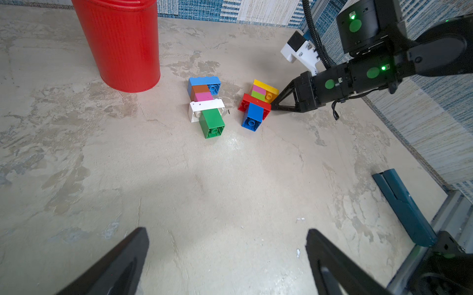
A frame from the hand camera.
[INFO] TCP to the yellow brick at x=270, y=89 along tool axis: 13.3 in.
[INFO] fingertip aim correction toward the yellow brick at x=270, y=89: Right 3.8 in, up 0.7 in.
